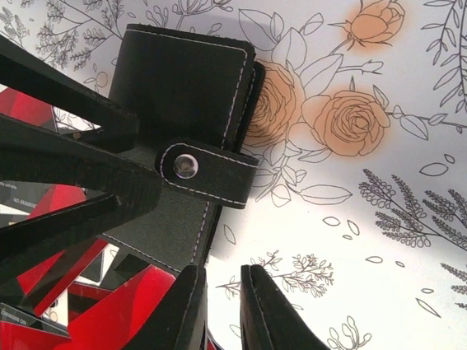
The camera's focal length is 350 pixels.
Looking through the gripper camera, what's the vertical distance between the gripper's aim line and the black card holder @ column 189, row 76 (millimetres)? A rough figure will do. Format: JSON Count up as positive.
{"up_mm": 38}

Is the black card holder @ column 189, row 76 positioned to the left or right of the gripper in this frame? Format: JSON
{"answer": "left"}

What's the depth of the black card holder @ column 189, row 76 in this frame (millimetres)? A rough figure will do. Format: JSON
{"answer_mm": 153}

